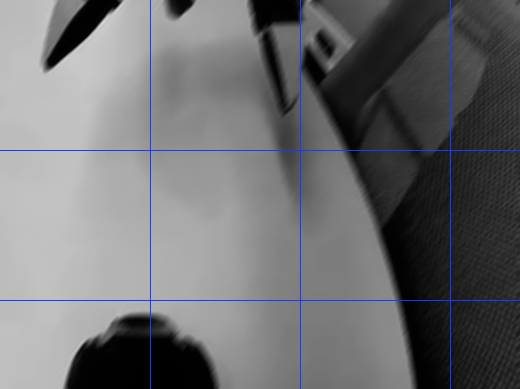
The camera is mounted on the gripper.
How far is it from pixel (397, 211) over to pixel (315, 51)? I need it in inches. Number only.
19.0
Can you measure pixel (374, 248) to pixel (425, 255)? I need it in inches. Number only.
1.6
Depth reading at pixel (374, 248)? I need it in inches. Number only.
9.6
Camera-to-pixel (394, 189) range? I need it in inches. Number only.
11.4
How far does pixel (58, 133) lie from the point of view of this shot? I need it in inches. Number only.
9.4
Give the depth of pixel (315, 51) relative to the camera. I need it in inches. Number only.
26.5
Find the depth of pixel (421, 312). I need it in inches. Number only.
9.1
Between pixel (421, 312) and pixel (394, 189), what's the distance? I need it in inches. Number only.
3.9
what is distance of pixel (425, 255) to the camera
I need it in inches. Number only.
9.7
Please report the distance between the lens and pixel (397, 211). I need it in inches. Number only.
11.1
